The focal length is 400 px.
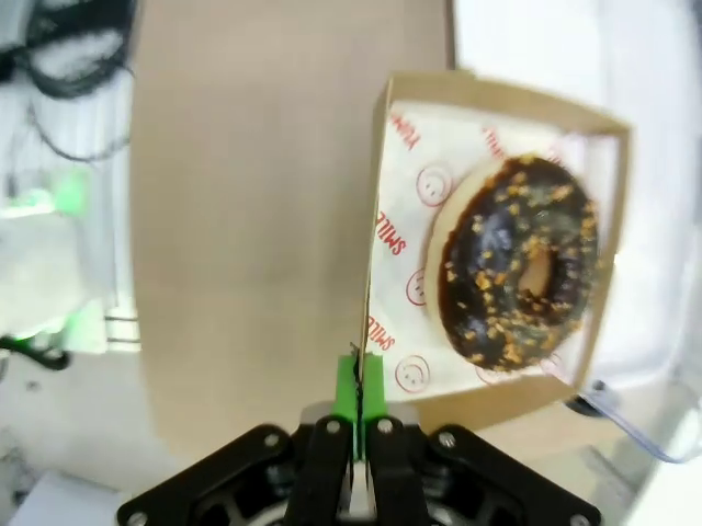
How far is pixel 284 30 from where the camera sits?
263mm

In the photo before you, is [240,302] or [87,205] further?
[87,205]

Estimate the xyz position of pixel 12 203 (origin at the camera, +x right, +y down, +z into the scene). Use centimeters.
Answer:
(-40.1, -8.2, 34.0)

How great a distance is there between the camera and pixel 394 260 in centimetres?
17.2

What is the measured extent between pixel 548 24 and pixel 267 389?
41.1 centimetres

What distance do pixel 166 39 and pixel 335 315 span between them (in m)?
0.27

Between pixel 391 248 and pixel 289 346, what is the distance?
0.606 ft

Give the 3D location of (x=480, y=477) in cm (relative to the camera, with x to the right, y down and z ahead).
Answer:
(3.1, 4.9, 8.3)

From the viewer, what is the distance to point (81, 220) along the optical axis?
15.75 inches

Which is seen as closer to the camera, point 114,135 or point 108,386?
point 114,135

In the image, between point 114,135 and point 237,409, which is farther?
point 114,135

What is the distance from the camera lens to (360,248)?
31.1 centimetres

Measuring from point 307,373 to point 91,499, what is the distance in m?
1.62

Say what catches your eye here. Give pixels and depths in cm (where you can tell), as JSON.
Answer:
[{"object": "box wall", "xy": [378, 164]}, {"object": "donut", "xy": [518, 262], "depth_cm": 15.6}]

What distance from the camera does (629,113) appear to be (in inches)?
11.56

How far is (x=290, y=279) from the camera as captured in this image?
0.31 metres

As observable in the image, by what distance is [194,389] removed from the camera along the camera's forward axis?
327mm

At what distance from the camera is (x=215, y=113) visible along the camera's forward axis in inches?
10.82
